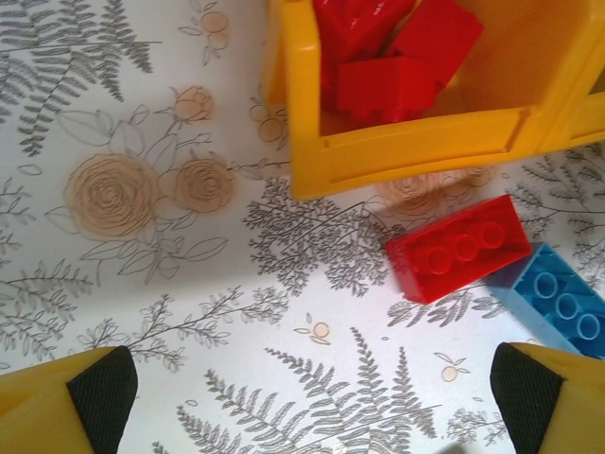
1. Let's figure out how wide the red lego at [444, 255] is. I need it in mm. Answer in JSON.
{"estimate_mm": 33}
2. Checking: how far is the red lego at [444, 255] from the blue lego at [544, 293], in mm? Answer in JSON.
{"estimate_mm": 59}
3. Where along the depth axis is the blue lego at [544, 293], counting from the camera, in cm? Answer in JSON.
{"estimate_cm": 18.3}
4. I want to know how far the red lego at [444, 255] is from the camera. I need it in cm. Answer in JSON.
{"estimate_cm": 17.3}
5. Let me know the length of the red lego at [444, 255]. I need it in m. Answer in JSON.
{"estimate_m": 0.066}
